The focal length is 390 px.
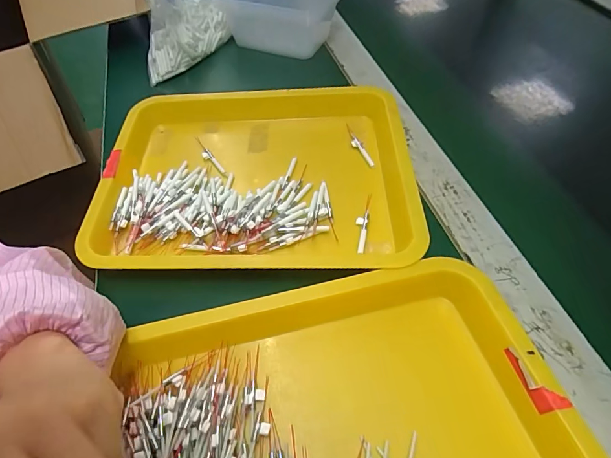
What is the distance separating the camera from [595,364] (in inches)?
13.08

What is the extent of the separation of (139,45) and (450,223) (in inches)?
23.45

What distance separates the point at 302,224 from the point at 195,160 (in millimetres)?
169

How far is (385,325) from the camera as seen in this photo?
338 mm

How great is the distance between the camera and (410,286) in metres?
0.34

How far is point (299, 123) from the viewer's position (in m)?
0.51

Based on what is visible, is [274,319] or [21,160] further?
[21,160]

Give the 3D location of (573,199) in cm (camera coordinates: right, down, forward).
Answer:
(62.7, -7.0, 101.2)

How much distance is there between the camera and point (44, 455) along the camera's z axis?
14.0 centimetres

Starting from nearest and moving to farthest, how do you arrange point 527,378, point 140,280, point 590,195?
point 527,378 → point 140,280 → point 590,195

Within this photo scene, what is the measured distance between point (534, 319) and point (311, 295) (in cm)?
18.8

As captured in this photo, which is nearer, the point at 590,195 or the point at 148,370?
the point at 148,370

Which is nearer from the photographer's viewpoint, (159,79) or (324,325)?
(324,325)

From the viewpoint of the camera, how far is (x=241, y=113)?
0.50 m

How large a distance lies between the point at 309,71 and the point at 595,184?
0.74 metres

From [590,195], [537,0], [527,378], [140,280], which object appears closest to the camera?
[527,378]

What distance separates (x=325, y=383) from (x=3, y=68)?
606mm

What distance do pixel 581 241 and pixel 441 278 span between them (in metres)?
0.85

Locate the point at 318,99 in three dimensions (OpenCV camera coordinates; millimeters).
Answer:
(14, -164, 498)

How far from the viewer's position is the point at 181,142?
0.48 m

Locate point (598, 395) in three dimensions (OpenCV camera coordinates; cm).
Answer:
(21.3, 12.3, 31.8)

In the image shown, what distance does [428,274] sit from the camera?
1.106ft

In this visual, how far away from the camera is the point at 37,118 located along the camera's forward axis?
53.0cm
